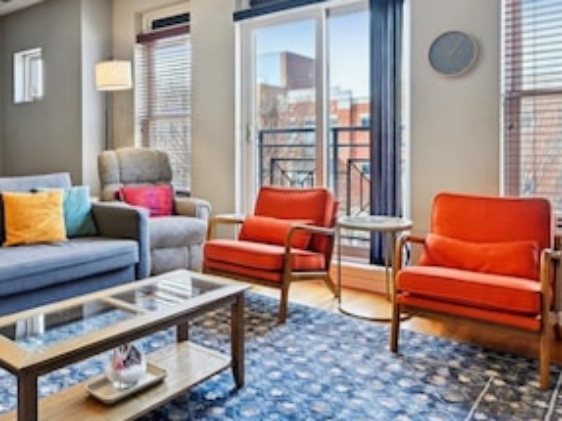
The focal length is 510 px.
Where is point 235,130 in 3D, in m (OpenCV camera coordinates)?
(-0.44, -0.75, 4.63)

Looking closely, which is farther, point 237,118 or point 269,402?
point 237,118

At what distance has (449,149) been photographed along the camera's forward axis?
12.0 feet

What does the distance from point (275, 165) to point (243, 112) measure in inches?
22.0

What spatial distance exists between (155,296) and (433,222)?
1.81 m

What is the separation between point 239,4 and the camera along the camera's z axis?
4.51 meters

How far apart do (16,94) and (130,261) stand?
376 centimetres

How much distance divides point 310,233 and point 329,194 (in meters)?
0.30

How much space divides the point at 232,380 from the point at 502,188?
2171mm

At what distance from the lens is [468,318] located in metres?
2.71

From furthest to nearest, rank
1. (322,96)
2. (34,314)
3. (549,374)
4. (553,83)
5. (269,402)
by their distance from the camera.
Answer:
(322,96) → (553,83) → (549,374) → (269,402) → (34,314)

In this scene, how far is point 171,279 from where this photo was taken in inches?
101

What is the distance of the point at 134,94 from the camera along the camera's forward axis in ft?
17.5

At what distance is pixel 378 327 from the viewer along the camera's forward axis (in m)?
3.25

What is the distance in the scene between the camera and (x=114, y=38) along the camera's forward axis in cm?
539

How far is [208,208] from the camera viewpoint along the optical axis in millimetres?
4413

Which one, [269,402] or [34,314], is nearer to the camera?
[34,314]

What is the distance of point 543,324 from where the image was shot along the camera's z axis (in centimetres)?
257

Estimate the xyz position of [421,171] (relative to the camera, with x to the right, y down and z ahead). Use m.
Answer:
(0.94, -0.30, 3.78)

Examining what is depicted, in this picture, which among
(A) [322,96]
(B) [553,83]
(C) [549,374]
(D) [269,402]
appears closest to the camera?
(D) [269,402]

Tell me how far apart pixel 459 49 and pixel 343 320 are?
191 cm

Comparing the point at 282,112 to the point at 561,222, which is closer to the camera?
the point at 561,222

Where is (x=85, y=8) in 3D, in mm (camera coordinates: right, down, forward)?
(-2122, -2177, 5070)
